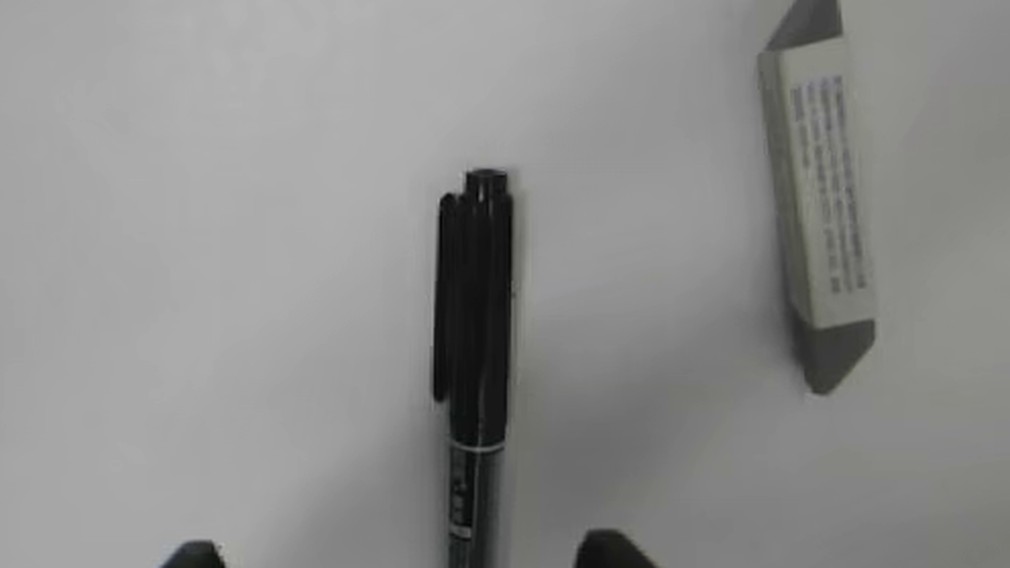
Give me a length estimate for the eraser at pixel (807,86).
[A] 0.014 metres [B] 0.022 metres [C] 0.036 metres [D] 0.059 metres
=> [D] 0.059 metres
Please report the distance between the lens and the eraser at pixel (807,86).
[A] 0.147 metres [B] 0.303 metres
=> [A] 0.147 metres
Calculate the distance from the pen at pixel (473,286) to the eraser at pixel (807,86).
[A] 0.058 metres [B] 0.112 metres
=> [A] 0.058 metres
